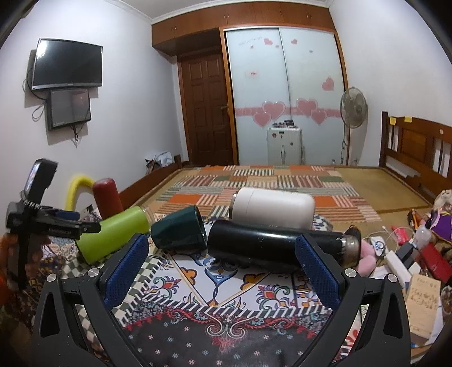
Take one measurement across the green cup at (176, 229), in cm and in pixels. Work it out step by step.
Actual size ≈ 6.6 cm
Endpoints: (172, 212), (182, 250)
Size in pixels = √((182 - 172)² + (250 - 212)²) = 39 px
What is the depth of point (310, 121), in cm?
181.2
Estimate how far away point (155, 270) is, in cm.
24.3
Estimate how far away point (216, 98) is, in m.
2.510
